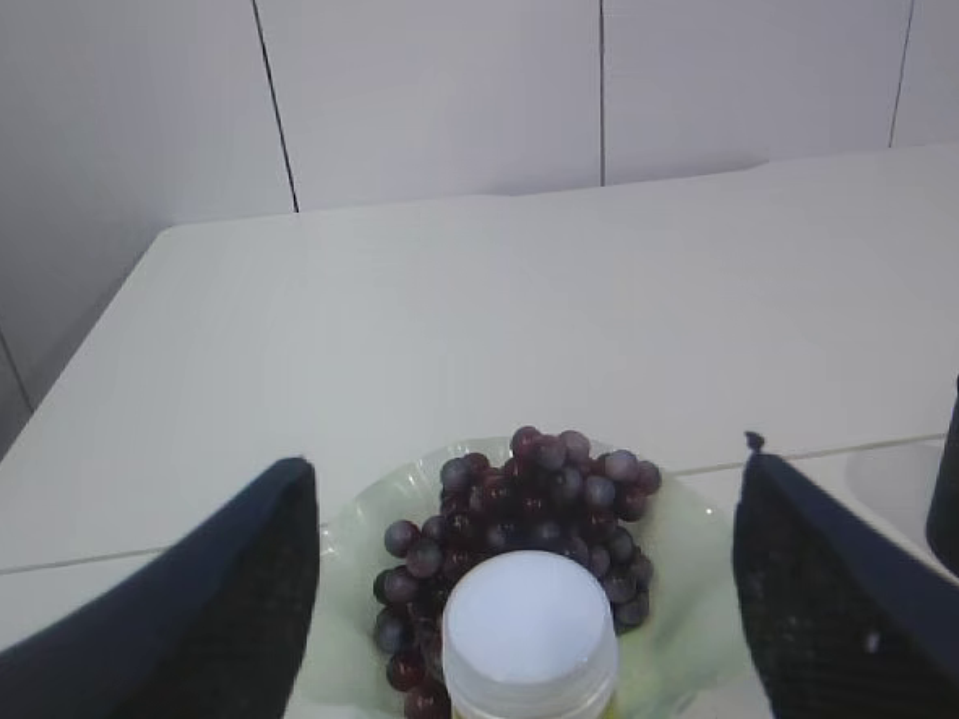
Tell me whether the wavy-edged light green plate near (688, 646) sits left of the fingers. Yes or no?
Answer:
no
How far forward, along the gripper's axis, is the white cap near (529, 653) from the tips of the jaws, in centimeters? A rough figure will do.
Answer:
4
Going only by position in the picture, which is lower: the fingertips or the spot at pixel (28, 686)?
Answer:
the spot at pixel (28, 686)
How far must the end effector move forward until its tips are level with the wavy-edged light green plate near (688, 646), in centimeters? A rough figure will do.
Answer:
20
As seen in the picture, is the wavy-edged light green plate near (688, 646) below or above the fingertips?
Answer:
below
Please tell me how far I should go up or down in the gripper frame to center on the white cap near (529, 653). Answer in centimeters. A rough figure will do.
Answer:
down: 6
